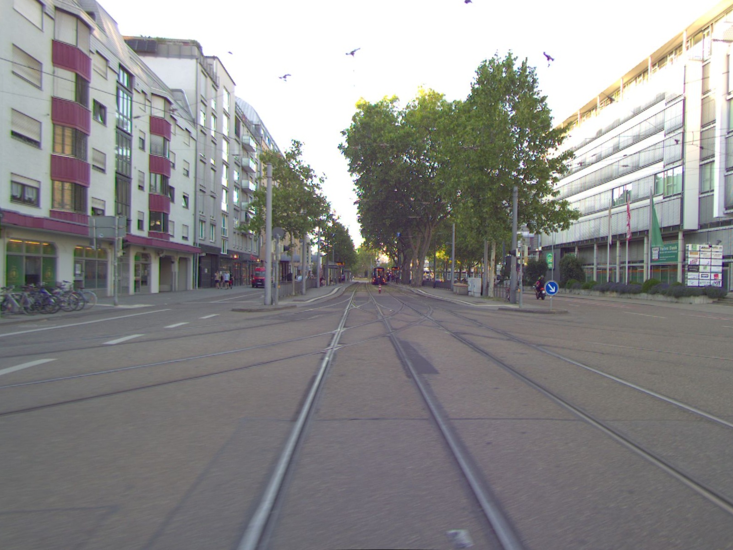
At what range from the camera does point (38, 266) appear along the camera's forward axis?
75.9ft

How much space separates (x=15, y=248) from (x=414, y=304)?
19.0m

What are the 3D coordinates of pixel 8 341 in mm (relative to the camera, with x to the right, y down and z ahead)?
(-7482, 1335, 9816)

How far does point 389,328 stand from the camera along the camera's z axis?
13.2 meters

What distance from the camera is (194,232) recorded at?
4429 centimetres

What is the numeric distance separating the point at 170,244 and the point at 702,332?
33846 millimetres

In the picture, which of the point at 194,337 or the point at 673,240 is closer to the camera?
the point at 194,337

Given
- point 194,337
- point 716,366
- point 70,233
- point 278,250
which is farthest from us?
point 70,233

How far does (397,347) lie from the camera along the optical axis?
32.3 feet

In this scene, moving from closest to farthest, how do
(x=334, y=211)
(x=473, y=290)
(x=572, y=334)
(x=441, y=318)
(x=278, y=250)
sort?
(x=572, y=334) → (x=441, y=318) → (x=278, y=250) → (x=473, y=290) → (x=334, y=211)

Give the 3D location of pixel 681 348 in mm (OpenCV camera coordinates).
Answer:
(7304, 1642, 10088)

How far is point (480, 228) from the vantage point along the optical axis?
2758cm

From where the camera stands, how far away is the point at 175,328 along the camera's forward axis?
12396 millimetres

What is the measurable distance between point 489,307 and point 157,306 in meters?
15.7

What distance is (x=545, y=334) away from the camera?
484 inches

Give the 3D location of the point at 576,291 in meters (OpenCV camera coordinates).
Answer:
(23.08, 1.70, 48.51)

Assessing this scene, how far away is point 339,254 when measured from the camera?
77566 millimetres

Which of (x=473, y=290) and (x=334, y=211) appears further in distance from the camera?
(x=334, y=211)

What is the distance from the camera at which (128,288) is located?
31854 mm

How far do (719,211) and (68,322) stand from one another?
47048 mm

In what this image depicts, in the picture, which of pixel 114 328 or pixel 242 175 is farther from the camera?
pixel 242 175

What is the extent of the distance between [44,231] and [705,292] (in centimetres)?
4121

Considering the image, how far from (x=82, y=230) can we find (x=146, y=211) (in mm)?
10274
